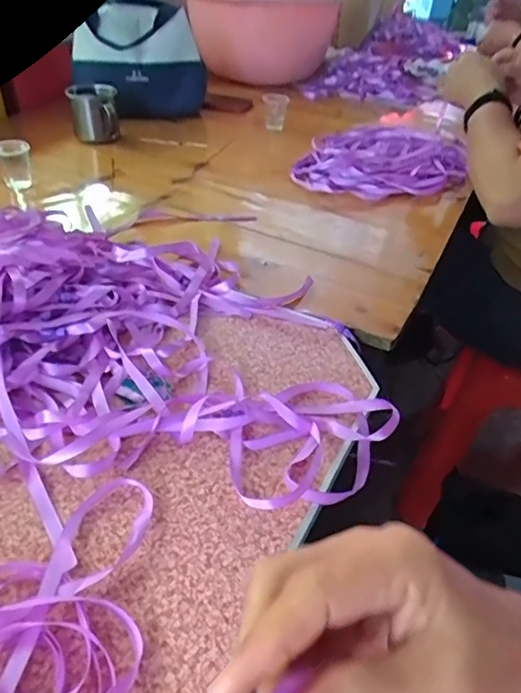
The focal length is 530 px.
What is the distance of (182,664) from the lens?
30.2cm

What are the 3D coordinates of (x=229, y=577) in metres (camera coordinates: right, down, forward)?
(-0.020, 0.150, 0.342)

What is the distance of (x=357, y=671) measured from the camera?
7.10 inches

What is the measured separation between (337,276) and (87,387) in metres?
0.312

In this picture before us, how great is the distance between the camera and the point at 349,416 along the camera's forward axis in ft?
1.479

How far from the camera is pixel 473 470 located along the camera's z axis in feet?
4.000

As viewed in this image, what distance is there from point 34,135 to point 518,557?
102.5cm

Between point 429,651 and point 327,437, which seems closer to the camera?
point 429,651

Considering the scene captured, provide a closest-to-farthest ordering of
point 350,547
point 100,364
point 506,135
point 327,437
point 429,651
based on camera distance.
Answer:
1. point 429,651
2. point 350,547
3. point 327,437
4. point 100,364
5. point 506,135

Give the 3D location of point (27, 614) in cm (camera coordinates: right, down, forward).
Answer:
(-13.5, 15.6, 30.7)

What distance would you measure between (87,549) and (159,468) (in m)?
0.077

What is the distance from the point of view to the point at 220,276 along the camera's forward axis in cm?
61.7

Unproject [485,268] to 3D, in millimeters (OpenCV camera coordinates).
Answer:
(366, -127, 861)

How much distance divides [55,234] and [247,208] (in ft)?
0.835

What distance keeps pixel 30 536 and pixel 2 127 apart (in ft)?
2.783

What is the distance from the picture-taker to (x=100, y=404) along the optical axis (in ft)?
1.420

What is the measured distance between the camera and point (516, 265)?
83.4 cm

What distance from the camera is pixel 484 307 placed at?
83.2cm

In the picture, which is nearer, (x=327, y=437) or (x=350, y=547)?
(x=350, y=547)

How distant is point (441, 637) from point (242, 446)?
243 mm

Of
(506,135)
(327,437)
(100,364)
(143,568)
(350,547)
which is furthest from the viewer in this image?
(506,135)

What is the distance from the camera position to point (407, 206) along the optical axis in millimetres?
817

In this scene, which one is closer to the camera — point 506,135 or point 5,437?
point 5,437
